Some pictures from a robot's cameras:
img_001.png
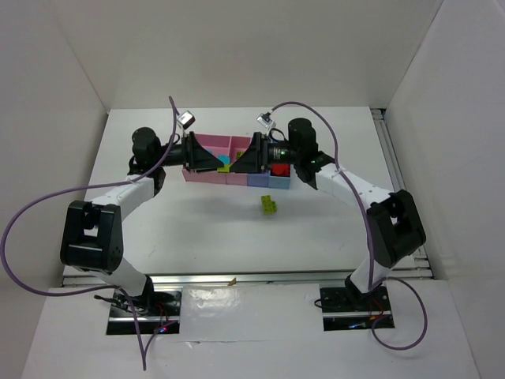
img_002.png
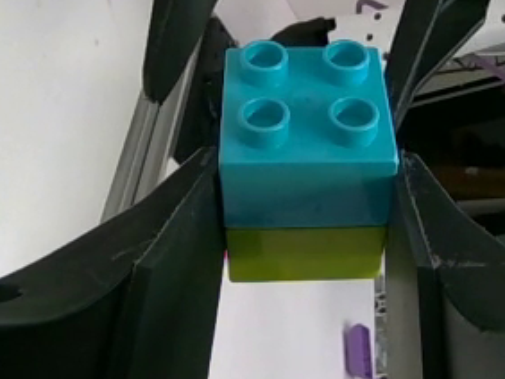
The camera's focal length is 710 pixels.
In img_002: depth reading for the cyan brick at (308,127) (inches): 5
